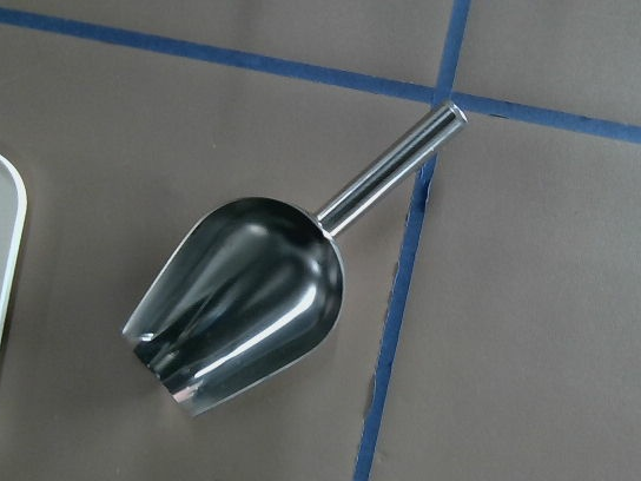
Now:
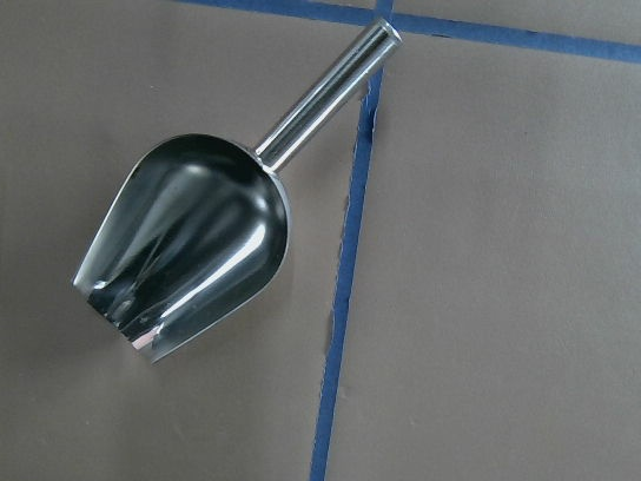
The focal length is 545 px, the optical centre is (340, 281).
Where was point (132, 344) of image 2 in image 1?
[173, 397]
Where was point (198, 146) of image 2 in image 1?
[260, 208]
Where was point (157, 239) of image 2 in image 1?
[209, 295]
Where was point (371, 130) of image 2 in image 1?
[425, 200]
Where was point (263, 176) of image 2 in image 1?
[322, 240]
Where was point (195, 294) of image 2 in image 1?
[241, 351]
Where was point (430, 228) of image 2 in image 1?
[477, 299]
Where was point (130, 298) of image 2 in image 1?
[175, 351]
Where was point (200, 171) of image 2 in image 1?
[259, 232]
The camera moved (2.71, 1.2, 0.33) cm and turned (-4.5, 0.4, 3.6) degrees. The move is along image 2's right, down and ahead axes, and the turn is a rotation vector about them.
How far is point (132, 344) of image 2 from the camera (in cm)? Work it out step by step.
Match in image 1: (173, 397)
Lens distortion: small
With the camera's turn undone = (173, 397) rotated by (4.5, -0.4, -3.6) degrees = (177, 363)
Parallax in x = 177 - 132 = 45 px
Pixels from centre = 177 - 340 = -163 px
Depth = (focal length × move right - pixels from centre × move ahead) / parallax = (545 × 2.71 - (-163) × 0.33) / 45 = (1476.95 - (-53.79)) / 45 = 1530.74 / 45 = 34.0 cm
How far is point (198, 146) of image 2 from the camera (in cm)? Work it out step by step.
Match in image 1: (260, 208)
Lens distortion: small
With the camera's turn undone = (260, 208) rotated by (4.5, -0.4, -3.6) degrees = (249, 169)
Parallax in x = 249 - 198 = 51 px
Pixels from centre = 249 - 340 = -91 px
Depth = (focal length × move right - pixels from centre × move ahead) / parallax = (545 × 2.71 - (-91) × 0.33) / 51 = (1476.95 - (-30.03)) / 51 = 1506.98 / 51 = 29.5 cm
